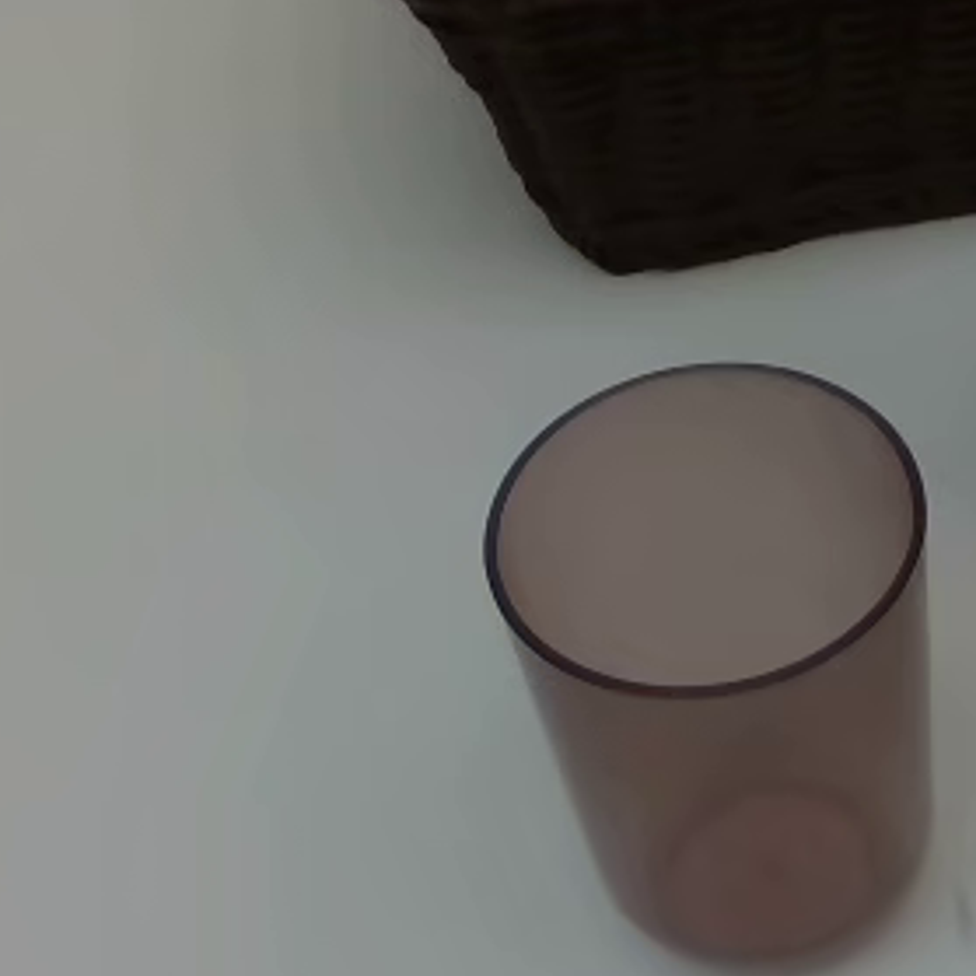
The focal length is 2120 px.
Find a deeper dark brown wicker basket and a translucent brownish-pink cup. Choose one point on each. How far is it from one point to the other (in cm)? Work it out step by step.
Deeper dark brown wicker basket: at (718, 82), depth ~ 46.7 cm
Translucent brownish-pink cup: at (708, 533), depth ~ 38.2 cm
Gap in the image plane ~ 10.7 cm
Depth gap = 46.7 - 38.2 = 8.5 cm
Distance = sqrt(gap in the image plane**2 + depth gap**2) = sqrt(10.7**2 + 8.5**2) = 13.7 cm
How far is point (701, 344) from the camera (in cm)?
51.0
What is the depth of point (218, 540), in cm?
48.0
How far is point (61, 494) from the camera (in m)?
0.489
